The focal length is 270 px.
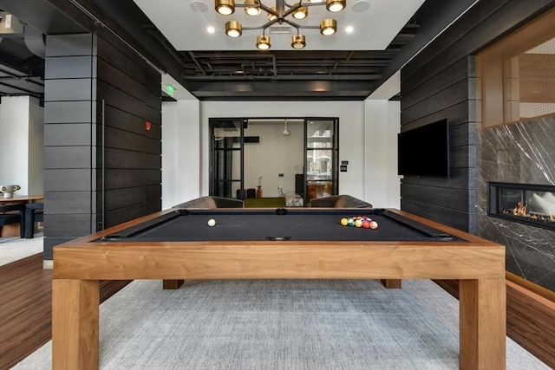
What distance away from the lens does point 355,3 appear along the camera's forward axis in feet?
9.21

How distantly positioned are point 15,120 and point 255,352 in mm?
7504

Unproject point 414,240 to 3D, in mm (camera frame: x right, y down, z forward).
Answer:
(708, 287, 1419)

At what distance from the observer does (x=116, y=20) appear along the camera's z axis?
10.4ft

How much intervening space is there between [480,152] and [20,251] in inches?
232

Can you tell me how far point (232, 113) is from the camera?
6.43 meters

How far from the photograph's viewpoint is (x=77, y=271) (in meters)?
1.30

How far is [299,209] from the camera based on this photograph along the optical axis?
2.55m

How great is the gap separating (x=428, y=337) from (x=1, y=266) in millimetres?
4422

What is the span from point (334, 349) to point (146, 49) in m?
4.22

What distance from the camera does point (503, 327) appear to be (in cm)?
130

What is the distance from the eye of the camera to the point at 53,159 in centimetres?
298

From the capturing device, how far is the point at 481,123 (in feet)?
9.43

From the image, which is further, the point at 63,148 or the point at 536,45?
the point at 63,148

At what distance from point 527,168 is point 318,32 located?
261 cm

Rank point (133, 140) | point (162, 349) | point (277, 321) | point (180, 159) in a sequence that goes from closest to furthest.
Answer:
1. point (162, 349)
2. point (277, 321)
3. point (133, 140)
4. point (180, 159)

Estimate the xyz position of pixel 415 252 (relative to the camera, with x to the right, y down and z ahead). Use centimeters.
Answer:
(65, 32, 130)

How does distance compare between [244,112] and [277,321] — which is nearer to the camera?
[277,321]

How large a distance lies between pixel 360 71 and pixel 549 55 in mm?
3259

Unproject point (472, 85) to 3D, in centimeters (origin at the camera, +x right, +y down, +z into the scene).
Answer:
(205, -105, 289)

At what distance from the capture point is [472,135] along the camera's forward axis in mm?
2912

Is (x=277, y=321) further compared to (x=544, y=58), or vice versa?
(x=544, y=58)

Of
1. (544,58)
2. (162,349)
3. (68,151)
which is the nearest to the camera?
(162,349)
